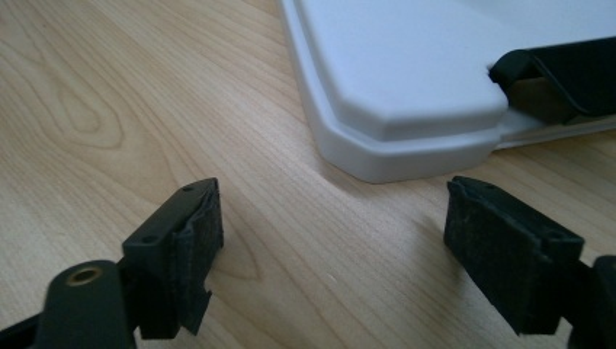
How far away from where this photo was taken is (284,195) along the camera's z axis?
0.112 m

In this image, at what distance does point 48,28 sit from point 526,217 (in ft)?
0.693

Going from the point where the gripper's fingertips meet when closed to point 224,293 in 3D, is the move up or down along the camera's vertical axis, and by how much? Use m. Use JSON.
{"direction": "down", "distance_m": 0.027}

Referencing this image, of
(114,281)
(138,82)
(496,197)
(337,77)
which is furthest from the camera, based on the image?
(138,82)

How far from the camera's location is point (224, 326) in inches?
3.58

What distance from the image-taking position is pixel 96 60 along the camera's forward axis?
0.143 m

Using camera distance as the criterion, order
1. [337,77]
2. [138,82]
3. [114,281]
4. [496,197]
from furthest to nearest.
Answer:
[138,82]
[337,77]
[496,197]
[114,281]

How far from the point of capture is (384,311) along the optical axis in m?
0.094

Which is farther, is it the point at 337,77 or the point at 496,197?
the point at 337,77

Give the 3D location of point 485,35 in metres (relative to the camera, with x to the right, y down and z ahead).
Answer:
(0.063, -0.049, 0.110)

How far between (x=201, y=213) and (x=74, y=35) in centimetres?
14.1

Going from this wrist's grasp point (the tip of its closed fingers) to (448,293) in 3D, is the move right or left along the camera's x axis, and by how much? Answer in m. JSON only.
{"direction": "right", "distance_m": 0.035}

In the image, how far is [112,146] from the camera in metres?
0.120

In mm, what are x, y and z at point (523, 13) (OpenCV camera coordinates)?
(81, -60, 116)

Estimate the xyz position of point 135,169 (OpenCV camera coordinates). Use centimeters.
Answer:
(-6.3, -0.2, 11.5)

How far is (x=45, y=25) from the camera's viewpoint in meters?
0.156

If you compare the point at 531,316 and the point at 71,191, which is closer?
the point at 531,316

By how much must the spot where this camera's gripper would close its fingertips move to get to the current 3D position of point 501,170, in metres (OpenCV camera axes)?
(0.066, -0.010, 0.008)

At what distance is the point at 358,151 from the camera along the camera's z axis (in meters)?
0.102

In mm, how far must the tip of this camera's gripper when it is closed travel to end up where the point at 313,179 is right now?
10

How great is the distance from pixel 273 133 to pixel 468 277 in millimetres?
85

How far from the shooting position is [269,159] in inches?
4.68

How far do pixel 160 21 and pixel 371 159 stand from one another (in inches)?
5.21

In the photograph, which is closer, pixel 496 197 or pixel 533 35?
pixel 496 197

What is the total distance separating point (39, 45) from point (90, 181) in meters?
0.087

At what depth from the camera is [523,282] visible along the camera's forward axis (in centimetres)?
6.3

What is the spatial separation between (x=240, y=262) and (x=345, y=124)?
5.5 centimetres
